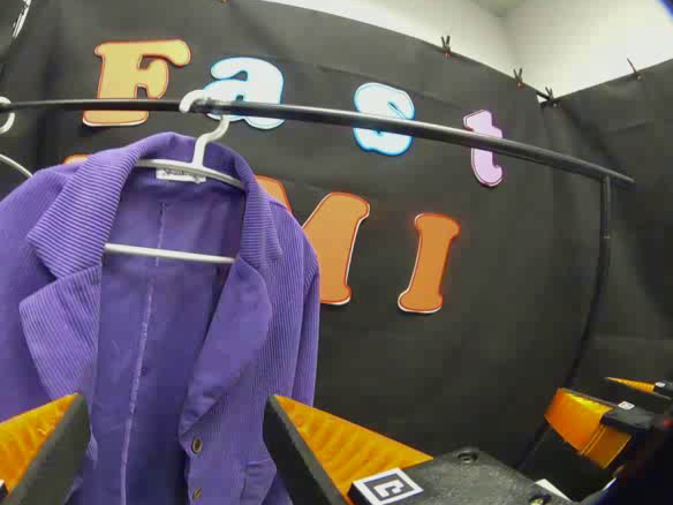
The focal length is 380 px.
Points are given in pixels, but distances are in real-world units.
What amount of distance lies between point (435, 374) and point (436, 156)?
676 mm

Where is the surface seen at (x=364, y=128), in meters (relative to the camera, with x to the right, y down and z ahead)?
(0.036, -0.137, 0.357)

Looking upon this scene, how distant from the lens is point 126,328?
0.342 meters

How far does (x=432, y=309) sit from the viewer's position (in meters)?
0.996

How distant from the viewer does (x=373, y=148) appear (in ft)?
3.134

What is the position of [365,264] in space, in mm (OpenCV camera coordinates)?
(79, 36, 967)

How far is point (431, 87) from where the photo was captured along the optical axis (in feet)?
3.294

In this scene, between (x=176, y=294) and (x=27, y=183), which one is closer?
(x=27, y=183)

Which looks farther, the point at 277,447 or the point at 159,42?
the point at 159,42

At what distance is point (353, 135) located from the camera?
0.946 metres

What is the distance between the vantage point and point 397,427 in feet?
3.354

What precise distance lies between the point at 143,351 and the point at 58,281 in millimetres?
168

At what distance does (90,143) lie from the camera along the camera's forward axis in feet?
2.435

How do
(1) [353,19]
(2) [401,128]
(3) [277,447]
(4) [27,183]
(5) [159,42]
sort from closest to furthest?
(3) [277,447] → (4) [27,183] → (2) [401,128] → (5) [159,42] → (1) [353,19]

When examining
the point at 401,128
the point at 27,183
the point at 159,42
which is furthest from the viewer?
the point at 159,42

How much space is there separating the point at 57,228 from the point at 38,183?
51 mm

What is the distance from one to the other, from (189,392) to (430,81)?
1.094 m

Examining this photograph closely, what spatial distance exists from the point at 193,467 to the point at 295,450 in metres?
0.402

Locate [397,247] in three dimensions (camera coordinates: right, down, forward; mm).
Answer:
(163, -13, 973)

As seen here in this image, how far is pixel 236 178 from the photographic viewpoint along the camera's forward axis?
1.265 ft

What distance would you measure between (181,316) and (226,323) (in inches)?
2.47

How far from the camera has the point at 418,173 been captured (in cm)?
97.5
